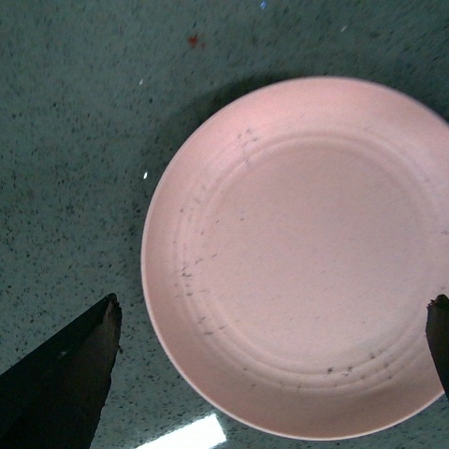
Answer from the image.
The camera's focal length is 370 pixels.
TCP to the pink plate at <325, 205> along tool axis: 15.2 cm
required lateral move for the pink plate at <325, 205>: right
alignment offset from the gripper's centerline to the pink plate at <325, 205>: right: 4.9 cm, then down: 4.3 cm
